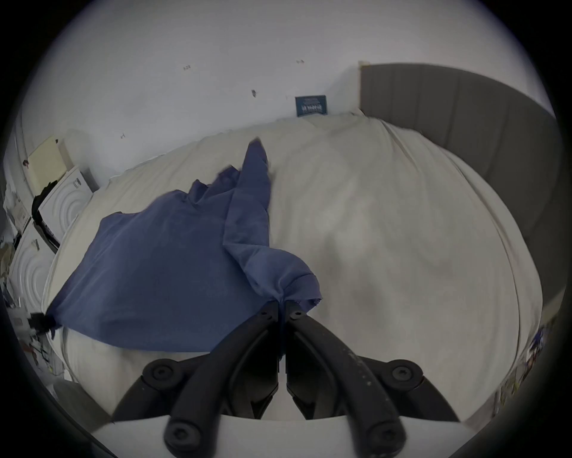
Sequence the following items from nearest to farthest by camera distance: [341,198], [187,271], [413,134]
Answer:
[187,271], [341,198], [413,134]

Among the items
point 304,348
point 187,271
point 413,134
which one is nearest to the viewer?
point 304,348

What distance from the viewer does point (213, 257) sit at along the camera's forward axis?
203mm

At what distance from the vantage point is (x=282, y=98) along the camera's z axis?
762mm

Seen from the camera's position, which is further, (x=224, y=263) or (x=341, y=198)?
(x=341, y=198)

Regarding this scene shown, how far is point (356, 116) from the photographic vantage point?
0.648 metres

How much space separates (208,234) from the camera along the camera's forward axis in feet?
0.730

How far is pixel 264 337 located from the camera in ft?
0.228

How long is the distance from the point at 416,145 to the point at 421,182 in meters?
0.183

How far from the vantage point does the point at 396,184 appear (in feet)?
0.844

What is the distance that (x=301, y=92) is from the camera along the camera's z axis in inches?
29.32

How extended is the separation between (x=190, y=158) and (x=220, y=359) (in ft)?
2.185

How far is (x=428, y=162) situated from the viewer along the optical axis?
0.279m

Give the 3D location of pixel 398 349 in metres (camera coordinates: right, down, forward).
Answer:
(0.108, 0.116, 0.112)

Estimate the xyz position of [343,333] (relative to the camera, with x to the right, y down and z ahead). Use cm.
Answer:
(5.5, 9.9, 13.6)

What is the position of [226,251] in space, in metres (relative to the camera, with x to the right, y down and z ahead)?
(-0.075, 0.028, 0.205)

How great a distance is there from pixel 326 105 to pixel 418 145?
695 millimetres

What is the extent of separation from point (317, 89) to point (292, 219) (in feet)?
3.049

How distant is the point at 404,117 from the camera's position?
0.415 meters

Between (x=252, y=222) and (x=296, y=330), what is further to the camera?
(x=252, y=222)

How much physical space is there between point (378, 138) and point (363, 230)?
1.176 ft

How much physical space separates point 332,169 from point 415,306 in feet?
0.891

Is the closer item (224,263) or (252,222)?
(224,263)
